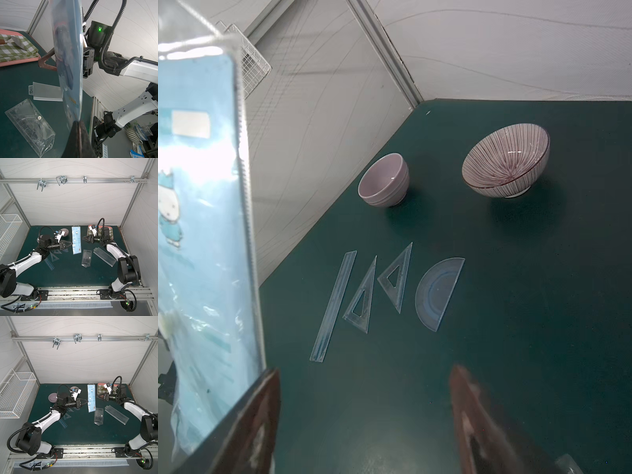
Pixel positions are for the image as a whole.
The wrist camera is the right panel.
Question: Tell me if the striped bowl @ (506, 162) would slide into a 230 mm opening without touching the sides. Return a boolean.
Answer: True

